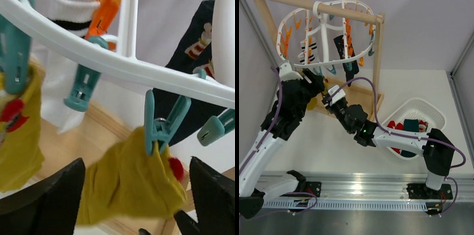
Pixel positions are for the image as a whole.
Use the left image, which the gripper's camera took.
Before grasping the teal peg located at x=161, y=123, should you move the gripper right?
Yes.
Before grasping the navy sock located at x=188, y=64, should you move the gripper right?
Yes.
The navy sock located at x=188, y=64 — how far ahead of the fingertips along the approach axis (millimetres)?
219 millimetres.
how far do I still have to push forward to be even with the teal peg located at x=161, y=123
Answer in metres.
0.037 metres.
